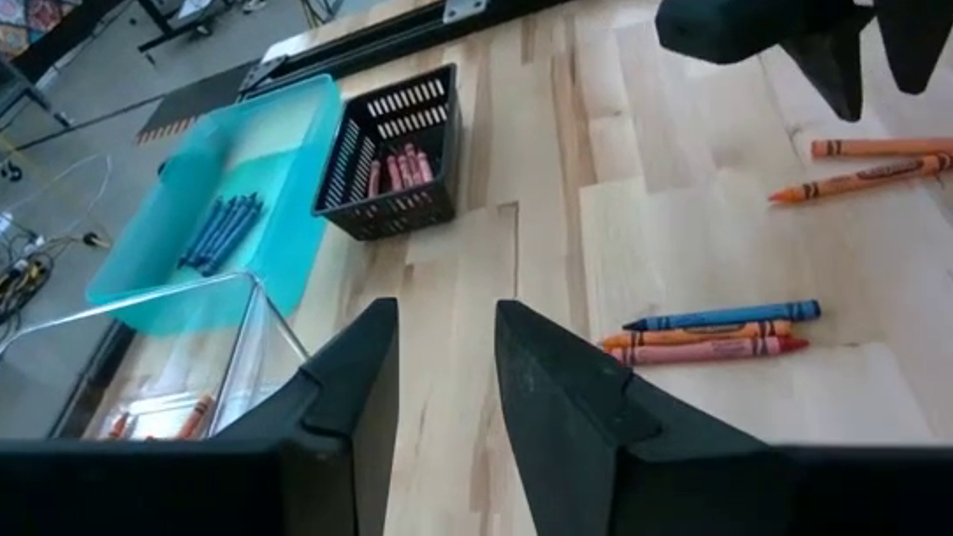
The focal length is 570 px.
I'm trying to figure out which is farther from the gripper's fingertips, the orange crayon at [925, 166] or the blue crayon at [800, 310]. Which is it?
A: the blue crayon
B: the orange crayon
B
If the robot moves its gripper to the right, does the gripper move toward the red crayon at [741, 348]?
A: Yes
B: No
A
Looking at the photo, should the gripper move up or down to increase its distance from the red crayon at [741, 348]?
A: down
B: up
B
